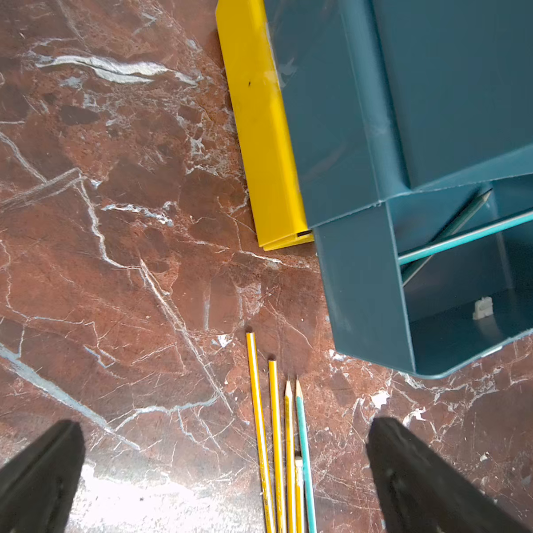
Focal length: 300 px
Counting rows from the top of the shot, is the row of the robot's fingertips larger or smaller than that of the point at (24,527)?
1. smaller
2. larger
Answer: 1
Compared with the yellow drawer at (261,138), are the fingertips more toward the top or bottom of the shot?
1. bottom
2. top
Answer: 1
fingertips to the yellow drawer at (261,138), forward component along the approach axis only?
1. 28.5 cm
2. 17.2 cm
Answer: 2
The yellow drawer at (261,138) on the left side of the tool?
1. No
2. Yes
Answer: 1
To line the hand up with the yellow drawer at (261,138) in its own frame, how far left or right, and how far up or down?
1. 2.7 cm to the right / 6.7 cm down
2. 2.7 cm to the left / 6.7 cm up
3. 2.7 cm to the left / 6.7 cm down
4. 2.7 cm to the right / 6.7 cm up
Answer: 4
